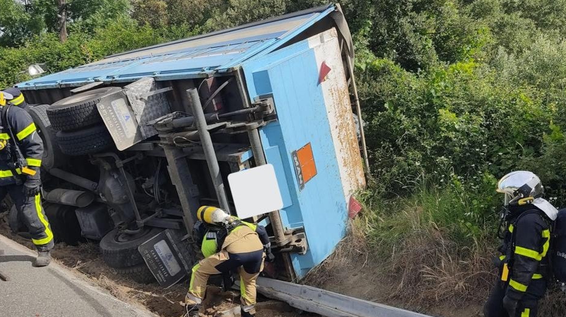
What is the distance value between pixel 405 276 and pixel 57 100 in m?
4.64

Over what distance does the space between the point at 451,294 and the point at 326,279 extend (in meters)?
1.18

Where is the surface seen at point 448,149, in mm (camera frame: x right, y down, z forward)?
(1842, -100, 5578)

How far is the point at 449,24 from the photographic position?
30.8ft

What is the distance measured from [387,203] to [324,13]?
2234 millimetres

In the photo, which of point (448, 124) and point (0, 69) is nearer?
point (448, 124)

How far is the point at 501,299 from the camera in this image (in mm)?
3640

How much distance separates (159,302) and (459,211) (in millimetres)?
2877

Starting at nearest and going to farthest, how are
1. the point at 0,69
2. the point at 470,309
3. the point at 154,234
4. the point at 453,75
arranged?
the point at 470,309, the point at 154,234, the point at 453,75, the point at 0,69

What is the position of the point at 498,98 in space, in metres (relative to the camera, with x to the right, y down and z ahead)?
(2.51, -0.70, 5.83)

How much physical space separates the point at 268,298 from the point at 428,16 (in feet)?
22.3

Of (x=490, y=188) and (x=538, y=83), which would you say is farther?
(x=538, y=83)

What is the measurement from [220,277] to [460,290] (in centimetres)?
214

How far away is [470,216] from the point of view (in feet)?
15.0

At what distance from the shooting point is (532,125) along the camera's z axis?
533 cm

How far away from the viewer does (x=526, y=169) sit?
459cm

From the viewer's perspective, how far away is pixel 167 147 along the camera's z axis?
14.7 feet

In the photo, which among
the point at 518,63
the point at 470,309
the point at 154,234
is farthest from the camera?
the point at 518,63

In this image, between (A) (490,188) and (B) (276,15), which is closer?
(A) (490,188)

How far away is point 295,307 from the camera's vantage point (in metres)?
4.53

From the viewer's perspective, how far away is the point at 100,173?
17.4 ft

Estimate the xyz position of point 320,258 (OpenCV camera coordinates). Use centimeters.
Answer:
(35, 94, 473)

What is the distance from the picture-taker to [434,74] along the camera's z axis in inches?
275
